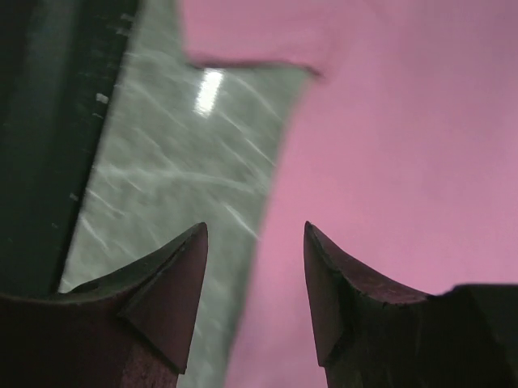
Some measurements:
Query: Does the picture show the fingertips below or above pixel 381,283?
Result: In the picture, the fingertips are above pixel 381,283.
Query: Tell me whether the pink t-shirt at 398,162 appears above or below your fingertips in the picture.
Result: In the picture, the pink t-shirt at 398,162 is above the fingertips.
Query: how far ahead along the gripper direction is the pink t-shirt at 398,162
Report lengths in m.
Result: 0.096 meters or so.
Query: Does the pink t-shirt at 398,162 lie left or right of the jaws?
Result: right
